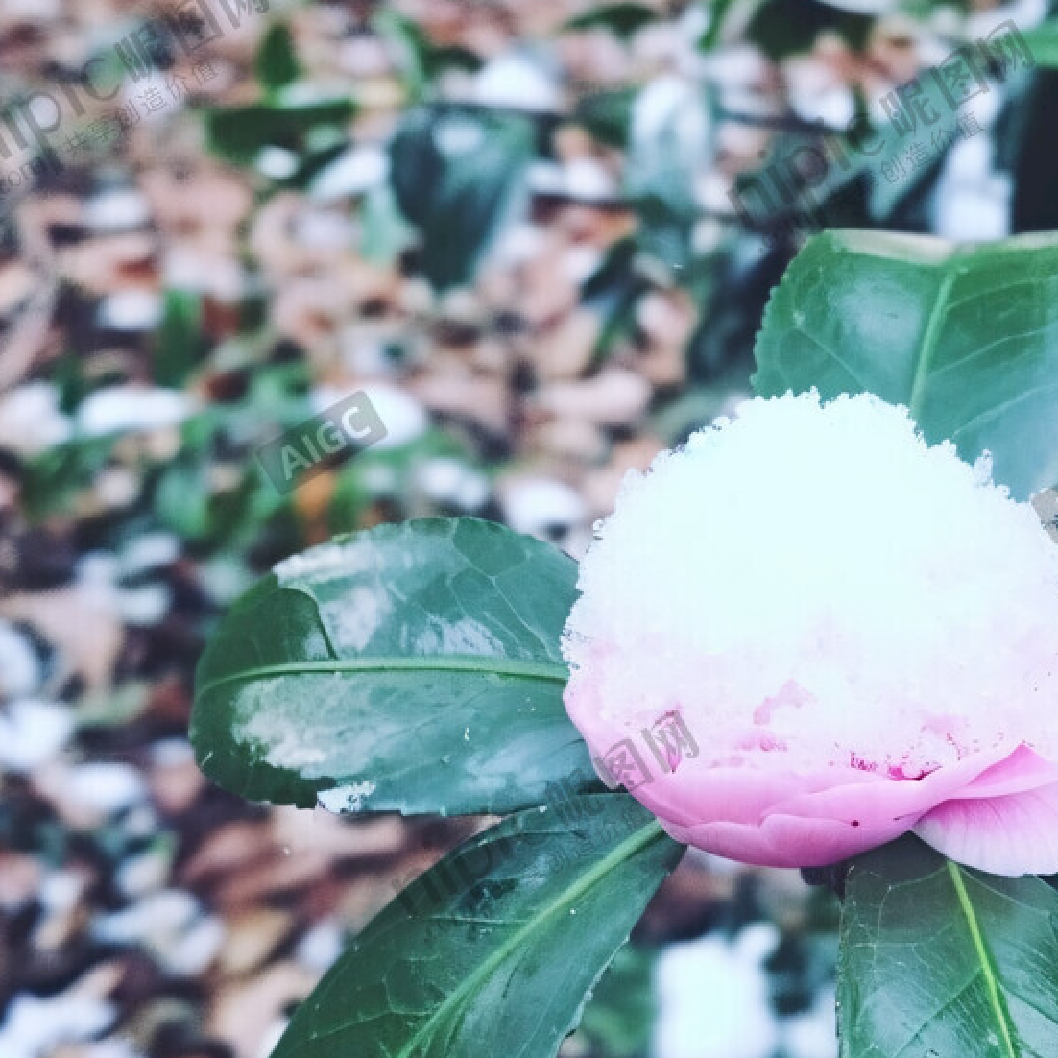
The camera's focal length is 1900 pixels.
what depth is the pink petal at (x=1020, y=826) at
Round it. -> around 21 cm
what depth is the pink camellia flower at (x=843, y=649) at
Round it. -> around 20 cm
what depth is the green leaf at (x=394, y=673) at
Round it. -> around 23 cm
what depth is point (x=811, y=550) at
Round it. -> around 21 cm
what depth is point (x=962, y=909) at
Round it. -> around 21 cm
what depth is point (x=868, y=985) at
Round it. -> around 20 cm
